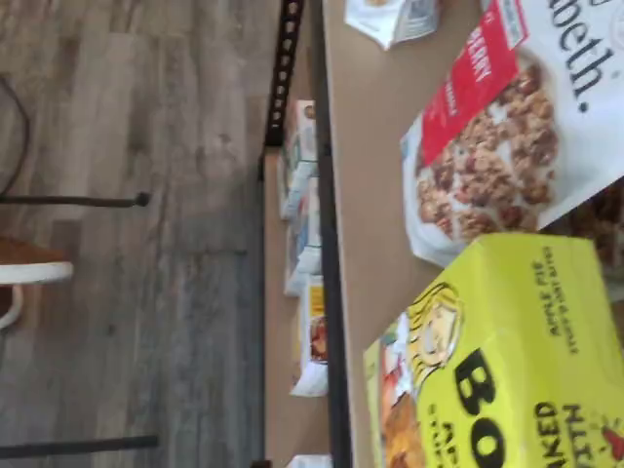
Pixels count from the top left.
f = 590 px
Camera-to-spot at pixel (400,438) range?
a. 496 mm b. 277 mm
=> b
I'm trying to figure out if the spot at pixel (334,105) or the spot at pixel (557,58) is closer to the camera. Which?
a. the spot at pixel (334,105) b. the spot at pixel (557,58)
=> b
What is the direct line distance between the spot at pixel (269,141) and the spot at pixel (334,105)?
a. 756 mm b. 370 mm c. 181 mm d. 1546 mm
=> a
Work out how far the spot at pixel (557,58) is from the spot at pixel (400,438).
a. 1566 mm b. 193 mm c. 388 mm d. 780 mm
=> b
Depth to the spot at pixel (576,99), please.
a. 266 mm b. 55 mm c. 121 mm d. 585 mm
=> a
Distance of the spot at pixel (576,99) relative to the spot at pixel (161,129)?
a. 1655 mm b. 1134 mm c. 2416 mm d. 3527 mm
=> b
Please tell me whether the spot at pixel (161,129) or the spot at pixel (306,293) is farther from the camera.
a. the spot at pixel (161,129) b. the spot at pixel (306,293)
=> a
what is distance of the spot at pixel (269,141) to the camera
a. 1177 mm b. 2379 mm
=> a
